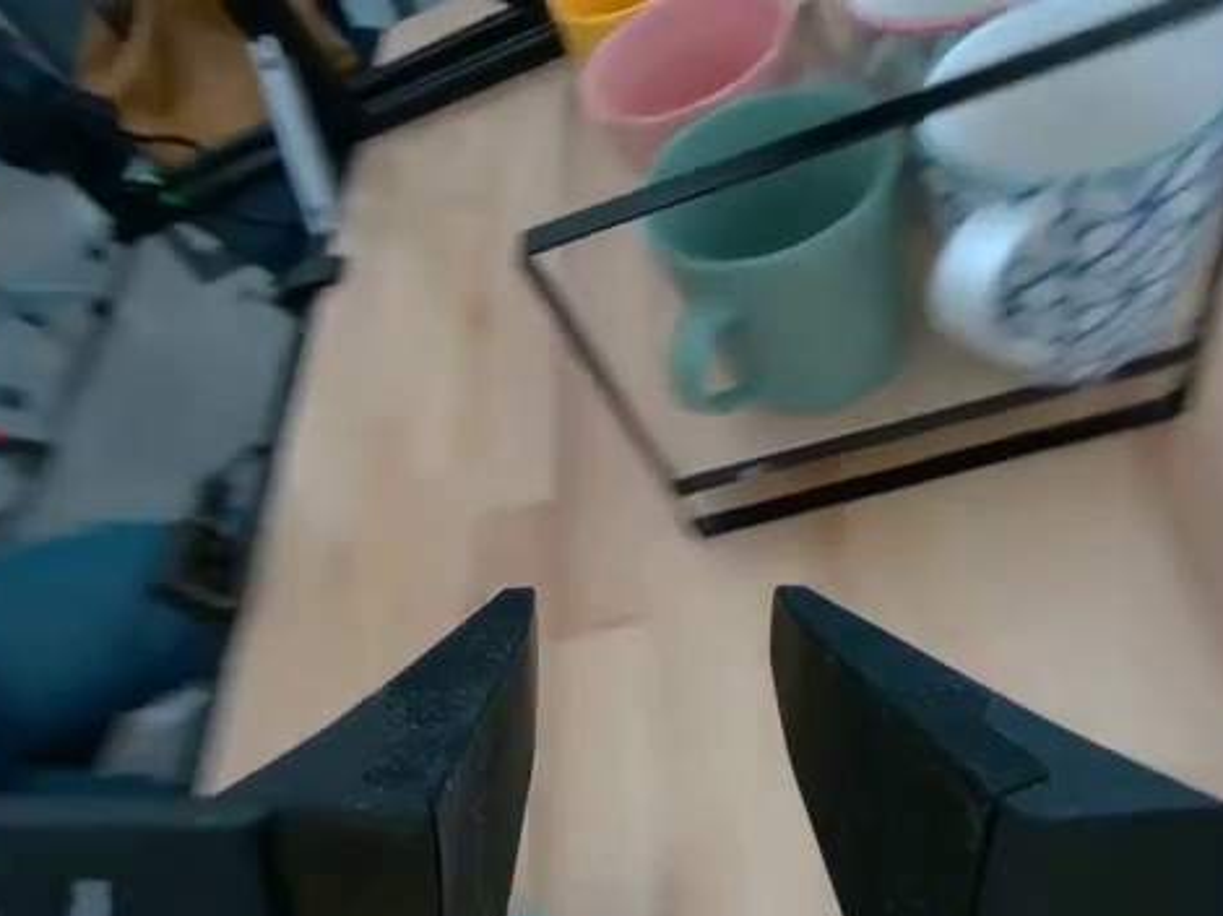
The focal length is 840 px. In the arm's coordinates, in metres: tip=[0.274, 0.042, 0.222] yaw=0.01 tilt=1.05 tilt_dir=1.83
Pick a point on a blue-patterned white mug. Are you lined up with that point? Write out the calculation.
Blue-patterned white mug: pixel (1078, 167)
Going straight down, the gripper lands at: (885, 912)
Error right in the picture ≈ 0.101 m
Error up in the picture ≈ 0.150 m
Picture right, in the arm's axes = (cos(yaw), sin(yaw)) = (cos(0.01), sin(0.01)) = (1.000, 0.010)
Picture up, in the arm's axes = (-sin(yaw), cos(yaw)) = (-0.010, 1.000)
Move = error right * picture right + error up * picture up = 0.101 * (1.000, 0.010) + 0.150 * (-0.010, 1.000) = (0.100, 0.151) m
Target = tip + move = (0.274, 0.042) + (0.100, 0.151) = (0.374, 0.193) m
Distance to move = sqrt(0.100^2 + 0.151^2) = 0.181 m
Lined up (within 0.02 m)? 0.181 >= 0.02, so no
